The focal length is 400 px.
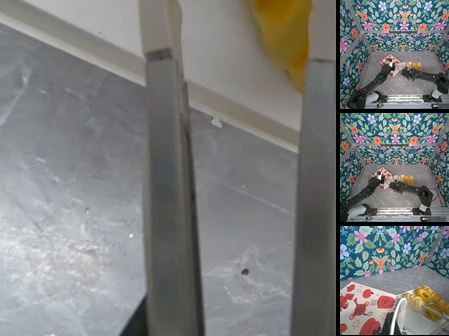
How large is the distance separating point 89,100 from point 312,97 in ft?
0.373

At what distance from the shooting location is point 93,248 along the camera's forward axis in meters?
0.190

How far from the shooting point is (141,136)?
182 mm

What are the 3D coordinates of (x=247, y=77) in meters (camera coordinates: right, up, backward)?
(0.039, 0.041, -0.184)

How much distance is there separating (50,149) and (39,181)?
0.013m

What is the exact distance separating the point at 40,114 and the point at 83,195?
0.120ft

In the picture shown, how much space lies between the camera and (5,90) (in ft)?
0.536

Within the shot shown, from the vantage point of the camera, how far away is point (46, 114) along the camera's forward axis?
170 millimetres

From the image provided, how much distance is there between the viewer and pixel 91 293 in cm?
19.6

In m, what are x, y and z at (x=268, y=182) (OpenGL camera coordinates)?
(0.053, -0.006, -0.206)

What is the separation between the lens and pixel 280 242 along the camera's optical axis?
0.713 ft

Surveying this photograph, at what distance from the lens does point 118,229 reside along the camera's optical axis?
0.191m

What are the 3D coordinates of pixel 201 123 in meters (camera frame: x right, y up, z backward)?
(0.017, 0.020, -0.188)

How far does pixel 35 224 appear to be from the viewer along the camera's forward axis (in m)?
0.181

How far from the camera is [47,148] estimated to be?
173 mm
